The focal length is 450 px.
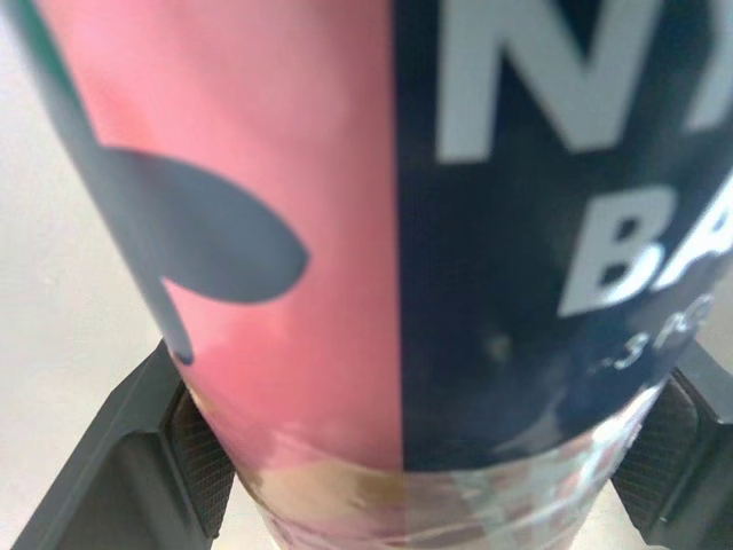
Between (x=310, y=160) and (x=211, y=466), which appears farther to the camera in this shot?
(x=211, y=466)

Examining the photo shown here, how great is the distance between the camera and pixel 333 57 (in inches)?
1.24

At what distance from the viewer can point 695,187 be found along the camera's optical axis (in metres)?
0.040

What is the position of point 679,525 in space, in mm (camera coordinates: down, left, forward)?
(34, -42, 60)

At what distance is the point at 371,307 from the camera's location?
0.041 meters

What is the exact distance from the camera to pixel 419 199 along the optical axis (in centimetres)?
3.6

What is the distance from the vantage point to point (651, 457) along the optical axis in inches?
2.47

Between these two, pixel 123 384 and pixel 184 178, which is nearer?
pixel 184 178

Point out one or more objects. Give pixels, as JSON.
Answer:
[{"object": "tube", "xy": [458, 229]}]

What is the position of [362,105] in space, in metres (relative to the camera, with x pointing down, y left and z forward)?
(-0.012, 0.000, 0.033)

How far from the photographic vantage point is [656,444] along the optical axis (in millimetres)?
62

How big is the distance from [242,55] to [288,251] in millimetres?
16

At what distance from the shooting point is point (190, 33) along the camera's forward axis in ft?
0.106

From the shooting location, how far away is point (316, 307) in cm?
4.2
